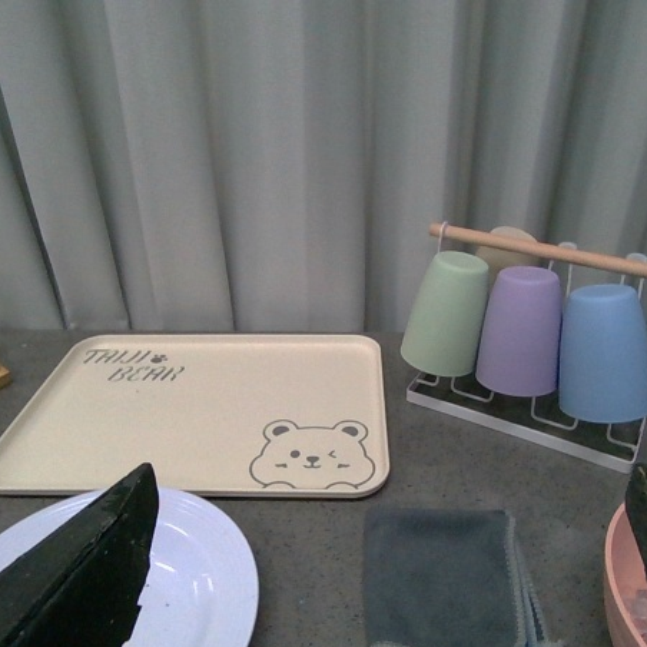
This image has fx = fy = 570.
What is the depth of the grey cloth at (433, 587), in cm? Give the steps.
Real span ≈ 12.2 cm
Opposite edges: (364, 587), (533, 587)
Span in pixels = 533 - 364 = 169 px
Distance from the camera = focal length × real span / span in pixels = 570 × 12.2 / 169 = 41.1 cm
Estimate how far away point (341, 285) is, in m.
0.74
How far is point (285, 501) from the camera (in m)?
0.50
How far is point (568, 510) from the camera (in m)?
0.48
